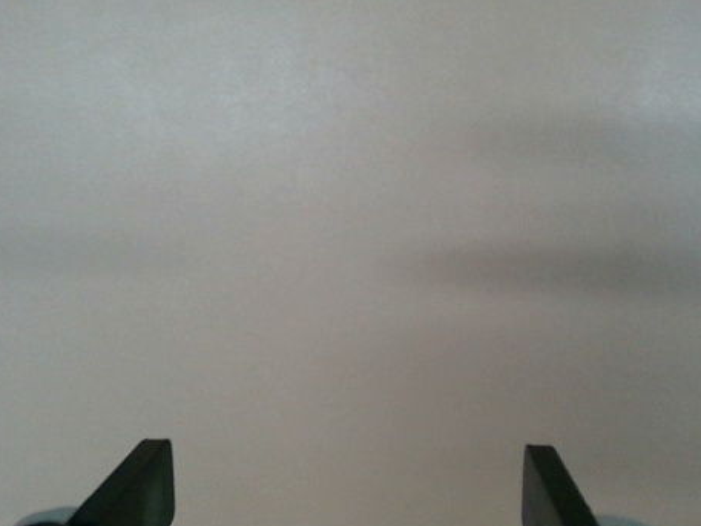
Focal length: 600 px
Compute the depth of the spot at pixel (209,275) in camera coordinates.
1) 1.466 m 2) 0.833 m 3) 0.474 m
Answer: 3) 0.474 m
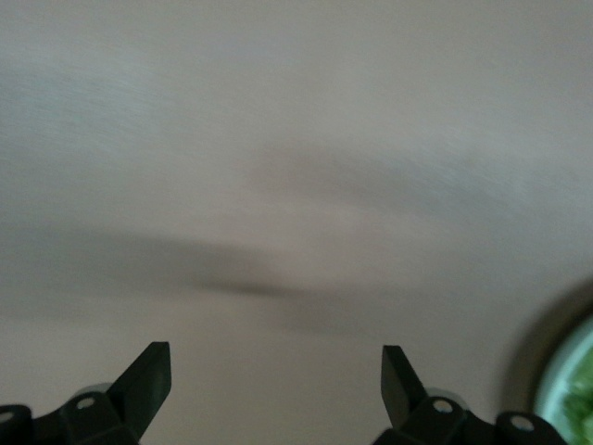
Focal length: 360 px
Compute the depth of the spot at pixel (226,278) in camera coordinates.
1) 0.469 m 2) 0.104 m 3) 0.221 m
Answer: 3) 0.221 m
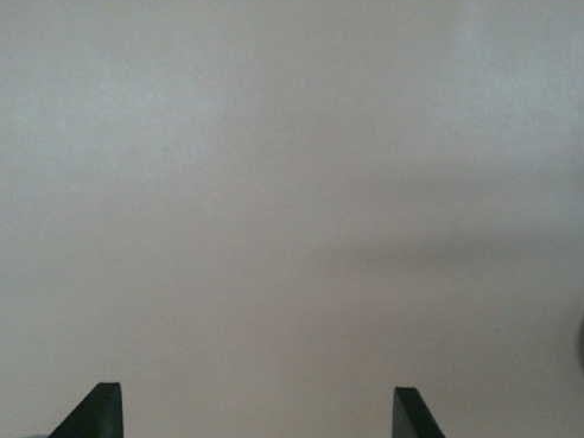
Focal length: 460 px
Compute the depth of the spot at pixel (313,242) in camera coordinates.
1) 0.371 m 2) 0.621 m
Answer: 2) 0.621 m
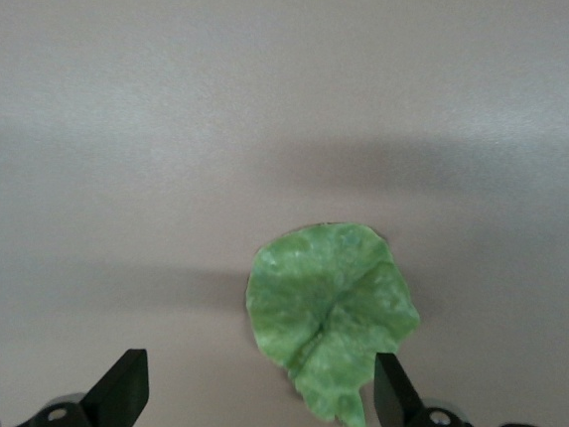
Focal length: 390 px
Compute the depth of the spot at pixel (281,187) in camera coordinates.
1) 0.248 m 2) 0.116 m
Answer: 1) 0.248 m
